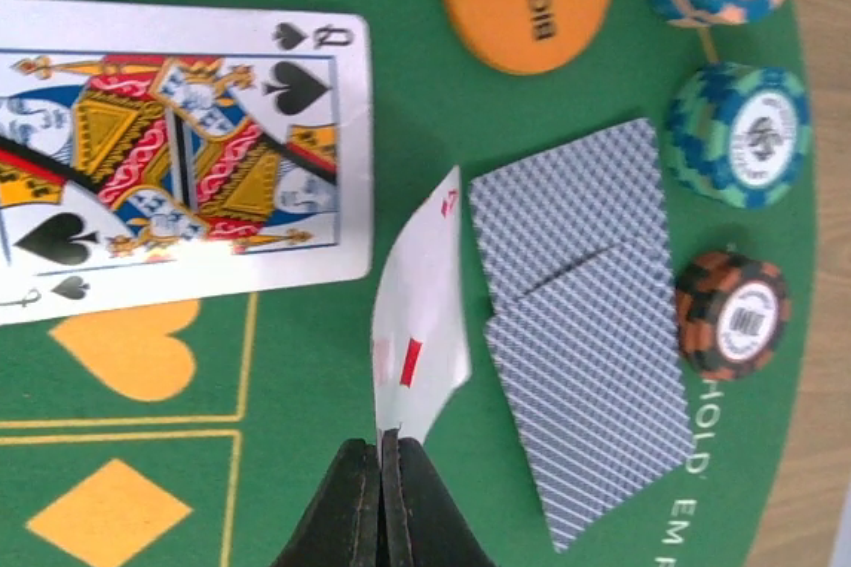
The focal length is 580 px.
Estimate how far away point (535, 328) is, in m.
0.17
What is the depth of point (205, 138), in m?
0.12
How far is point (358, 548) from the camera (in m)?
0.06
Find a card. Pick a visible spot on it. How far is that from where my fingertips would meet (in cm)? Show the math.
Where the fingertips would meet: pixel (381, 470), depth ≈ 9.6 cm
Card: pixel (135, 156), depth ≈ 11.7 cm
Forward = object depth - fingertip depth = 11.7 - 9.6 = 2.1 cm
Right of the fingertips ≈ -5.0 cm
Down from the fingertips ≈ -5.6 cm
Straight-line distance = sqrt(forward^2 + right^2 + down^2) = sqrt(2.1^2 + (-5.0)^2 + (-5.6)^2) = 7.8 cm
